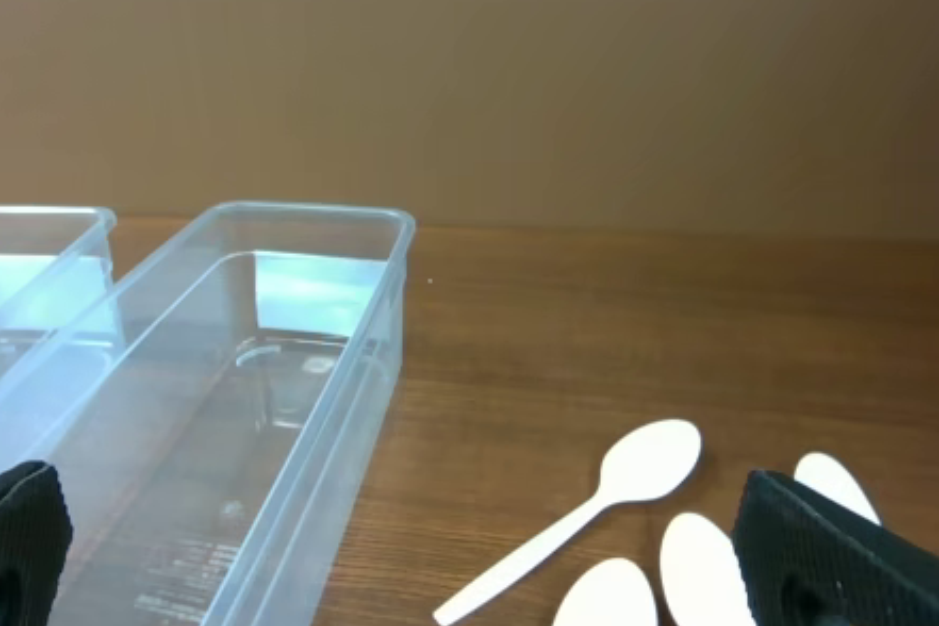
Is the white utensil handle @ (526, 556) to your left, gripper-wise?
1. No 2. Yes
1
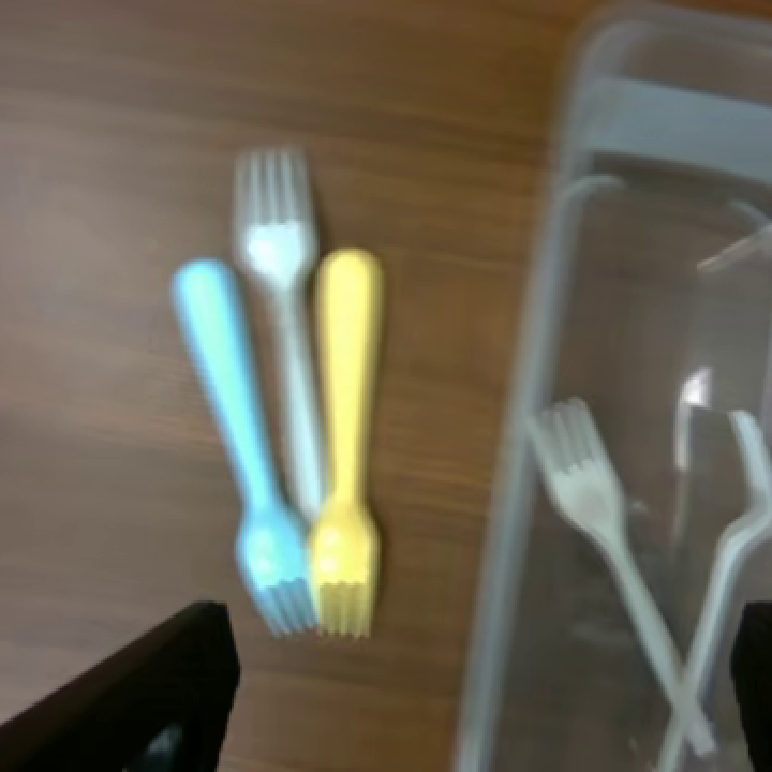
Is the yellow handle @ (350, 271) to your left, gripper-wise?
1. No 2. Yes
2
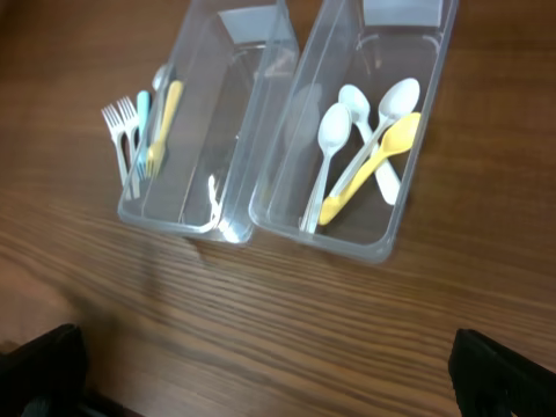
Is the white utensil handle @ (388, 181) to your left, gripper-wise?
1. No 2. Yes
1
